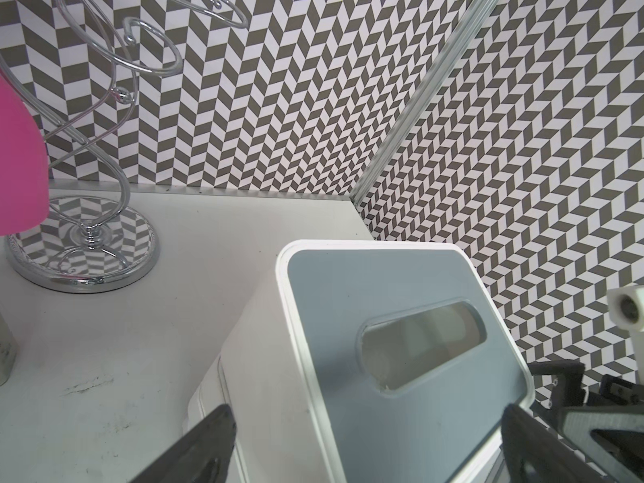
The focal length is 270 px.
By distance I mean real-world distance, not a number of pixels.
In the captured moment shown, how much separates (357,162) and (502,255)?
429 millimetres

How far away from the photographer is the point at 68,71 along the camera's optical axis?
38.9cm

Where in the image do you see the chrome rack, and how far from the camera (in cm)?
[84,250], 39.8 cm

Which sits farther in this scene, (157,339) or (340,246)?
(157,339)

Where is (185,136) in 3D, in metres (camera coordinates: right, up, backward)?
(-0.234, 0.169, -0.508)

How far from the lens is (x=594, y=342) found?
446 millimetres

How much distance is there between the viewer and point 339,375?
0.117 metres

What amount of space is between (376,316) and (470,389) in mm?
77

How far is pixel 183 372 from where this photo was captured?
14.69 inches

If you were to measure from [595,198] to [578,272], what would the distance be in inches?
5.16

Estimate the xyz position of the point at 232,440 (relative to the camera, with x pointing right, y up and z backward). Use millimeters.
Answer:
(-31, -65, -95)

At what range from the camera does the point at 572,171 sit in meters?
0.459

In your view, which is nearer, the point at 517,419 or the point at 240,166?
the point at 517,419

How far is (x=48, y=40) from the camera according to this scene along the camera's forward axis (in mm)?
364

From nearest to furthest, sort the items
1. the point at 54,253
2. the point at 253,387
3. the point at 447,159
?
the point at 253,387
the point at 54,253
the point at 447,159

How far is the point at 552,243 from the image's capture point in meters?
0.492

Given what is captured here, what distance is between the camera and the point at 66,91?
1.321 feet

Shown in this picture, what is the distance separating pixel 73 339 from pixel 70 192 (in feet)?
0.779
